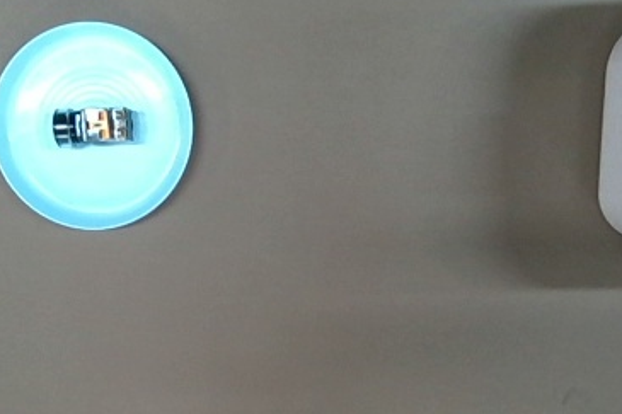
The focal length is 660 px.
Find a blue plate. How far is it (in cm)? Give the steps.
Pixel: (77, 63)
Edges: (91, 23), (91, 229)
Span in the image = 229 − 23 = 206 px
Real span ≈ 18.4 cm
Distance from the camera = focal length × real span ÷ span in the image = 660 × 18.4 ÷ 206 = 59.0 cm
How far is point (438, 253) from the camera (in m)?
0.620
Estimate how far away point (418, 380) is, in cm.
64.3
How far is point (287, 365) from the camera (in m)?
0.645
